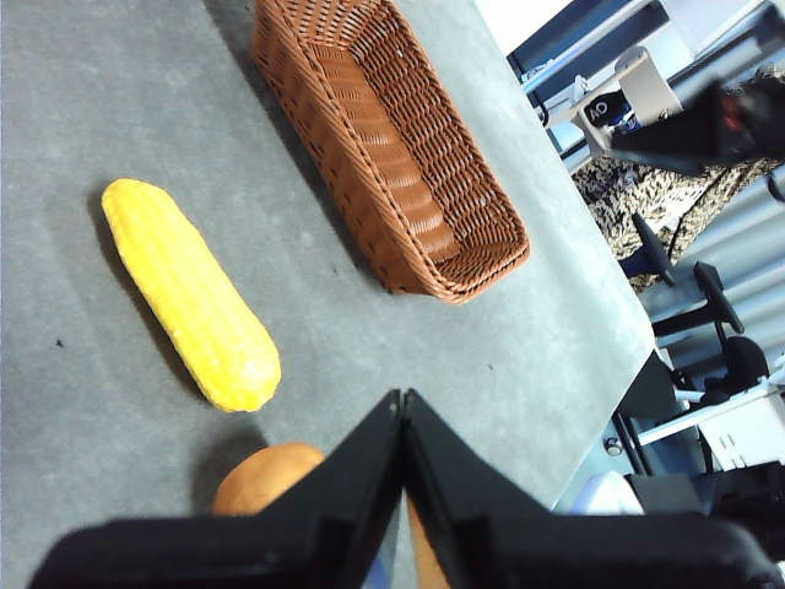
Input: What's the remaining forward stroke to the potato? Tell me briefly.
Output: I'd say 0.083 m.
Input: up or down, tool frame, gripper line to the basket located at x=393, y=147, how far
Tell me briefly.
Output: 0.018 m up.
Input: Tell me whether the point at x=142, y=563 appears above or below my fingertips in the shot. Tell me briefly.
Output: In the shot, the point at x=142, y=563 is below the fingertips.
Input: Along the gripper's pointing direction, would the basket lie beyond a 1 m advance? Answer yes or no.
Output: no
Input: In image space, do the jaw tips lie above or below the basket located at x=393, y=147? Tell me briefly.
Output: In the image, the jaw tips are below the basket located at x=393, y=147.
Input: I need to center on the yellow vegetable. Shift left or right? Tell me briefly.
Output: Left, as far as I can tell.
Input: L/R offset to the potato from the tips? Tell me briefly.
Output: Roughly 0.059 m left for the potato.
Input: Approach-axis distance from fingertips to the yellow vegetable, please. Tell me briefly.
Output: Still 0.136 m.
